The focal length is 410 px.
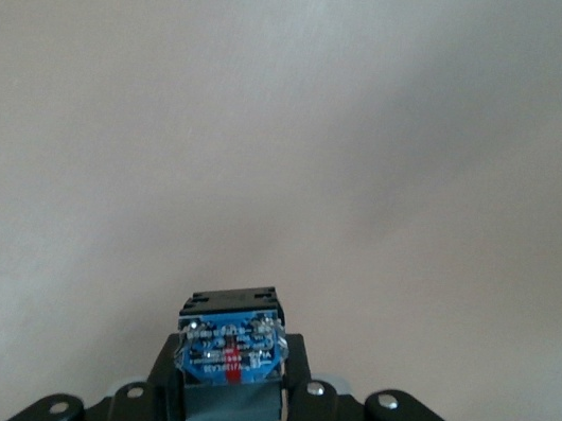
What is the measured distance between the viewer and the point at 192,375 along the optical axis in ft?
0.441

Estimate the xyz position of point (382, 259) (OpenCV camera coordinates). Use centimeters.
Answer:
(8.3, 4.0, 34.3)

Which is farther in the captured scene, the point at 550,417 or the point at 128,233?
the point at 550,417

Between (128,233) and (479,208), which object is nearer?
(128,233)

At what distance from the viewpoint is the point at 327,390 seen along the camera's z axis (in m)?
0.117

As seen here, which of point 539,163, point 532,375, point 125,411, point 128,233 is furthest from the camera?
point 532,375

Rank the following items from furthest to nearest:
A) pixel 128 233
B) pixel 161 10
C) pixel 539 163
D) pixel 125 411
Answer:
1. pixel 539 163
2. pixel 128 233
3. pixel 161 10
4. pixel 125 411

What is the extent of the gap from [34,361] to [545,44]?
1.579 feet

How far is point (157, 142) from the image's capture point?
308mm

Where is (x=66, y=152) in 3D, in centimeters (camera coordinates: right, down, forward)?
(-16.3, -4.4, 30.2)

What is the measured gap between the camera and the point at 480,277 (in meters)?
0.354

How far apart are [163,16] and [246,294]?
0.762 feet

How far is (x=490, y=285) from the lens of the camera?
35.7 cm

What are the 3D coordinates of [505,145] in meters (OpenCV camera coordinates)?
(0.180, -0.052, 0.336)

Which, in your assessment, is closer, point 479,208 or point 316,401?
point 316,401

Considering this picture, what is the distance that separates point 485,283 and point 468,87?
164 mm

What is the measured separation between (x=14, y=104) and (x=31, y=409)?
262 mm

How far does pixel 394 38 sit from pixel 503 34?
85mm

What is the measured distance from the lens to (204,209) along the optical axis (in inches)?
12.61

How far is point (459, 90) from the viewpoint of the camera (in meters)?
0.324

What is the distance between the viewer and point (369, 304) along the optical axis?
34.9 centimetres

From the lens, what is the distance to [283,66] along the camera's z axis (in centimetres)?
30.7

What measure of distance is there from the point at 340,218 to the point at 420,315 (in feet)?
0.364
